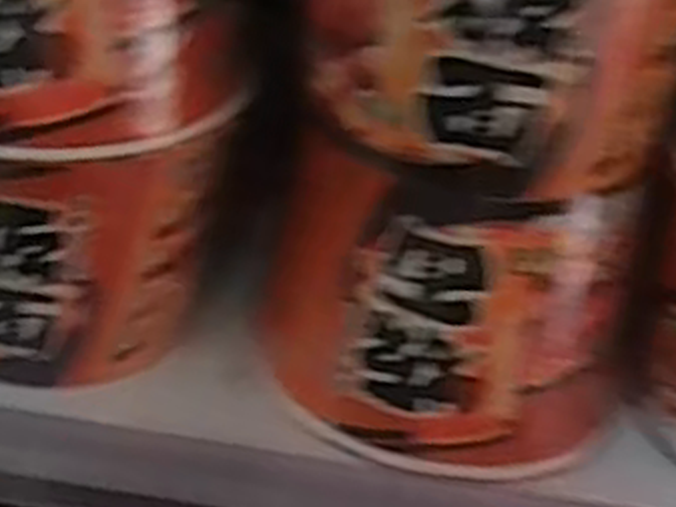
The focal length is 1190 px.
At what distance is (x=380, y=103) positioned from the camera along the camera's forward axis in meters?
0.352

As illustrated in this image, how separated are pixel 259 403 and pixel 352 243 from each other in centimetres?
7.4

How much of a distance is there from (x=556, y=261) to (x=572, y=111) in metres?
0.066

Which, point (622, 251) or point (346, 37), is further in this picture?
point (622, 251)

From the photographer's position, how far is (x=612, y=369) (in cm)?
43.0

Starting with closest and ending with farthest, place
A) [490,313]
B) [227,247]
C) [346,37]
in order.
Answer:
[346,37] → [490,313] → [227,247]

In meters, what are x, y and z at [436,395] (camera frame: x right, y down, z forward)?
(0.032, 0.047, 0.403)

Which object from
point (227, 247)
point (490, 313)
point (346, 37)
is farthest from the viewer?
point (227, 247)

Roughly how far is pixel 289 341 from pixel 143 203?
0.263ft

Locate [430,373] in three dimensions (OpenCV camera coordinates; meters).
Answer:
(0.030, 0.040, 0.400)

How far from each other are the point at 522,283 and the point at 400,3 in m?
0.106

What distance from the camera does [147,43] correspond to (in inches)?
14.01

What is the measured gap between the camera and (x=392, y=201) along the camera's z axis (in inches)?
14.98

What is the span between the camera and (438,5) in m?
0.321

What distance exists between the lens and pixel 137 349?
0.431 metres

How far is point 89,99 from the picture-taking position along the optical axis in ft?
1.120

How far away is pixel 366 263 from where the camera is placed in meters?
0.390

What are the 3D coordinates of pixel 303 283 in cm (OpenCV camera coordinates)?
(-1.2, 1.1, 42.1)

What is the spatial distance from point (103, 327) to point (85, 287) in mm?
23

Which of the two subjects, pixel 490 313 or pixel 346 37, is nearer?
pixel 346 37

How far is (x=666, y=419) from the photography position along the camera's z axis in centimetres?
43.4

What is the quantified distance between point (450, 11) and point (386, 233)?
0.284ft
